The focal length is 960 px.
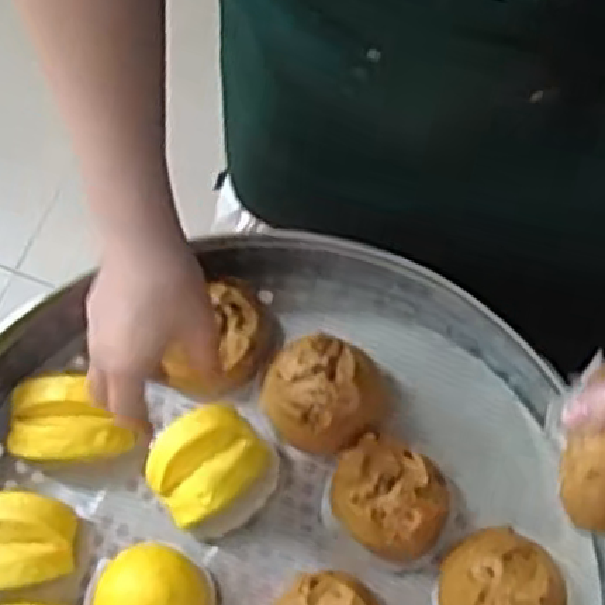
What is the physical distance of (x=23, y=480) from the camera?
74.9cm

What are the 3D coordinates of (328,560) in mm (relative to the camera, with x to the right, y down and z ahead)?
(20, 193, 714)

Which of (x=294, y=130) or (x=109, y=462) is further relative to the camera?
(x=109, y=462)

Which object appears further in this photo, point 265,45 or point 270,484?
point 270,484

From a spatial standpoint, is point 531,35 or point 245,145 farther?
point 245,145

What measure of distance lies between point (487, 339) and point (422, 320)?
0.057m

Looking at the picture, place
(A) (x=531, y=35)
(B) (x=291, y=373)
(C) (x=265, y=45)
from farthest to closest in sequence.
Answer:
(B) (x=291, y=373) → (C) (x=265, y=45) → (A) (x=531, y=35)

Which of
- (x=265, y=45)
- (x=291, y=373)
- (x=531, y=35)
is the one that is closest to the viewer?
(x=531, y=35)

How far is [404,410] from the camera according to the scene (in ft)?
2.466

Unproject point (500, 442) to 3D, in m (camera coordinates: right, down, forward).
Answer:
(0.153, 0.108, 0.730)

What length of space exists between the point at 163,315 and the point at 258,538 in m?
0.247

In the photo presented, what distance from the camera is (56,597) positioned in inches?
27.72

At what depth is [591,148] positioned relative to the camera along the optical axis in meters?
0.597

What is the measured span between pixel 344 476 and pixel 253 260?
233 mm

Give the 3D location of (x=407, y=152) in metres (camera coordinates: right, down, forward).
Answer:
(0.067, -0.096, 0.616)

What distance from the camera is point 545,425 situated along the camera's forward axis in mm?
722

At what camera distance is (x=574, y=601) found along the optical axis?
0.684 m

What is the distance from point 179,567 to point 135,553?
0.034 metres

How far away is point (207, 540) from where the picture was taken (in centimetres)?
71.6

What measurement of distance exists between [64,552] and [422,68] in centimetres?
43.0

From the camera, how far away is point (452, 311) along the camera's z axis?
0.784 m

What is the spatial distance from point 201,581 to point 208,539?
0.032 meters

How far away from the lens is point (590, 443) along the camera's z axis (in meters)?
0.452
